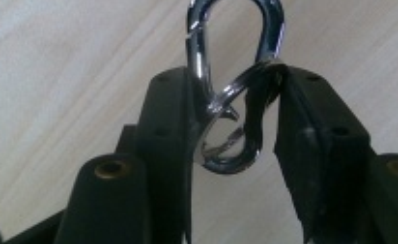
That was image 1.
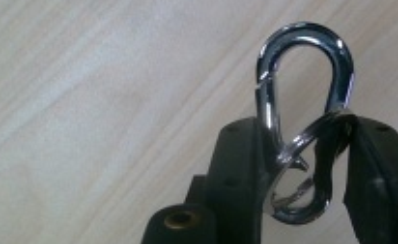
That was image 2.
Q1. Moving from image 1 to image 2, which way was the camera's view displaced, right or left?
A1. left

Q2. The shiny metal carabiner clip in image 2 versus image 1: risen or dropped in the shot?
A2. dropped

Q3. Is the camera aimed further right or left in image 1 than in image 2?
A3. right

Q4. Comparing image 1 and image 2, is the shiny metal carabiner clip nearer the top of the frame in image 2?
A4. no

